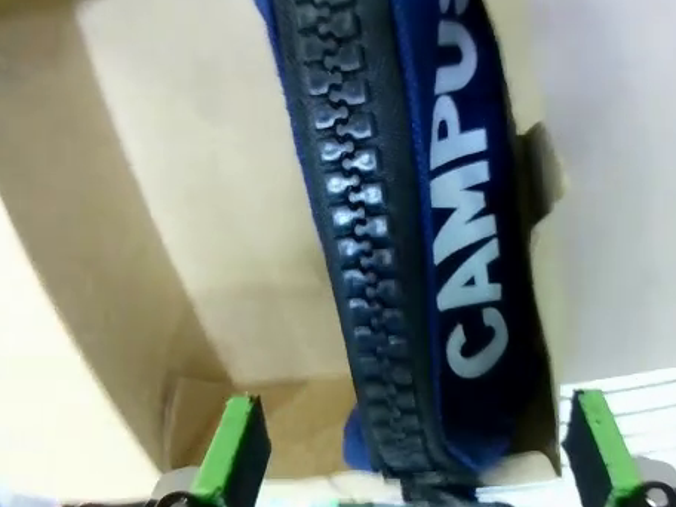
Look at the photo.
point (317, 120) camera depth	12cm
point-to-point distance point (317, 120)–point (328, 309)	15cm
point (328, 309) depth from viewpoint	27cm
